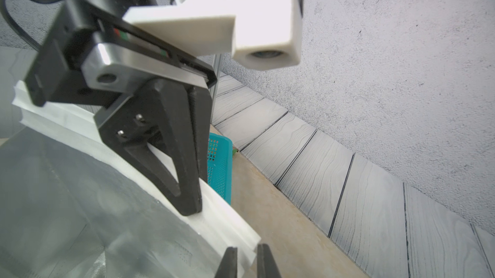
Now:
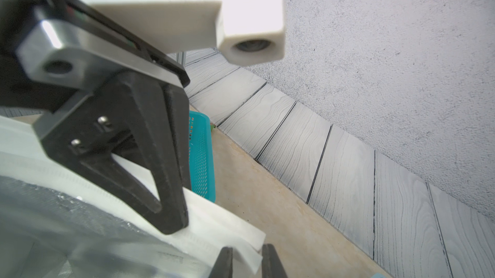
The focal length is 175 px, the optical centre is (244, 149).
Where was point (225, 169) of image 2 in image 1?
[243, 191]
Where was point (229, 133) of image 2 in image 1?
[250, 158]
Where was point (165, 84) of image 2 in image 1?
moved
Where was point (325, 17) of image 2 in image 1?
[344, 53]
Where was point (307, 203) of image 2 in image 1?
[328, 236]
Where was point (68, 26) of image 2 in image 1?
moved
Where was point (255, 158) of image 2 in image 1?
[275, 184]
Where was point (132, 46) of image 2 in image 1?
moved
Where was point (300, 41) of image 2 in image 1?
[320, 74]
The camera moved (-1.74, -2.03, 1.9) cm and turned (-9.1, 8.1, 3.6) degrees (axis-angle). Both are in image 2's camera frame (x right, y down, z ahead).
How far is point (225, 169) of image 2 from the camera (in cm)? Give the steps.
Same point in image 1: (243, 191)
Lens distortion: small
With the camera's turn undone = (243, 191) rotated by (9.1, -8.1, -3.6) degrees = (220, 163)
Disparity in y = 163 - 169 = -6 px, too small to triangulate
Estimated depth: about 55.8 cm
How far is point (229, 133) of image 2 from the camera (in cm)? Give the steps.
Same point in image 1: (250, 158)
Lens distortion: small
With the camera's turn undone = (250, 158) rotated by (9.1, -8.1, -3.6) degrees = (225, 130)
Disparity in x = 225 - 229 = -4 px, too small to triangulate
Estimated depth: about 69.1 cm
